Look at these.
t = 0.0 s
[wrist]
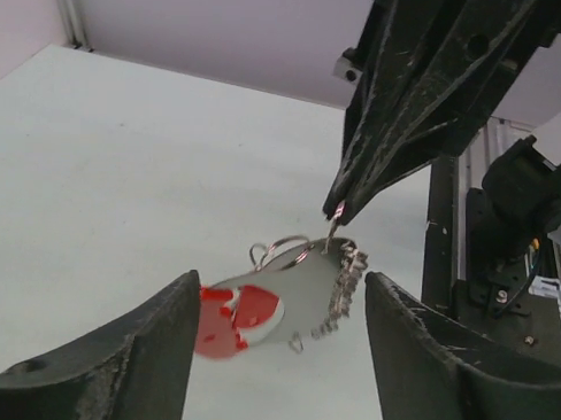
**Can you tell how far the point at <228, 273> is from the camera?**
51.1 centimetres

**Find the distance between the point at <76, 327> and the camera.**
44.9 centimetres

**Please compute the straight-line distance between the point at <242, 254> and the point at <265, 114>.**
28.8 centimetres

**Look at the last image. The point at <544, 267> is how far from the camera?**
55.6 centimetres

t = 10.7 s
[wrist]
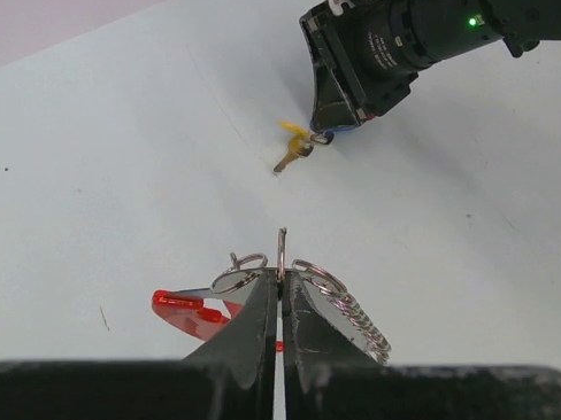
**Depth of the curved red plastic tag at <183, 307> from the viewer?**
17.4 centimetres

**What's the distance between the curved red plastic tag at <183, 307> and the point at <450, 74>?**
42.6 centimetres

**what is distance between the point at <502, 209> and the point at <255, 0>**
39.5 centimetres

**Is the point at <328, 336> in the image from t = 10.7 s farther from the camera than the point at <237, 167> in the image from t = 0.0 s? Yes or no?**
No

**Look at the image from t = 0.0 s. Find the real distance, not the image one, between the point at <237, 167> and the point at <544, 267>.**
42.3 centimetres

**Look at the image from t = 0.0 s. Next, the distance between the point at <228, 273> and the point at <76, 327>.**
16.6 centimetres

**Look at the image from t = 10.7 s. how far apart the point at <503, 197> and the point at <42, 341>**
43.0 centimetres

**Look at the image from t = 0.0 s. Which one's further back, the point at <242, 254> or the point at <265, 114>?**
The point at <265, 114>

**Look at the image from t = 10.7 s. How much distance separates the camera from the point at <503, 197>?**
40.7 centimetres

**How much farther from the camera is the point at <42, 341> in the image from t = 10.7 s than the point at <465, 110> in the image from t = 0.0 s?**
18.2 centimetres

